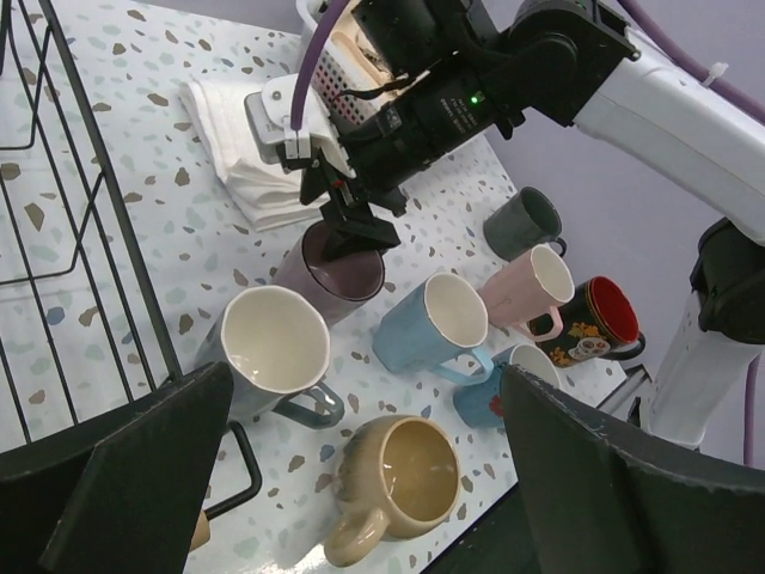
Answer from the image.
<question>How far must the jaws travel forward to reach the level of the light blue cup @ column 412, row 341?
A. 19 cm B. 39 cm</question>
<answer>A</answer>
<question>Would a move to the left bring the gripper in line with the tan mug @ column 397, row 483?
A. Yes B. No</question>
<answer>B</answer>
<question>What's the camera's distance to the dish rack @ column 86, row 343?
A. 62 cm B. 106 cm C. 36 cm D. 182 cm</question>
<answer>C</answer>
<question>how far is the tan mug @ column 397, row 483 in front of gripper along the direction its pointing
A. 31 cm B. 8 cm C. 61 cm D. 15 cm</question>
<answer>B</answer>
<question>State whether the light blue cup @ column 412, row 341 appears left or right of the gripper.
A. left B. right</question>
<answer>B</answer>
<question>Relative to the gripper, is the dish rack @ column 86, row 343 on the left?
A. Yes B. No</question>
<answer>A</answer>
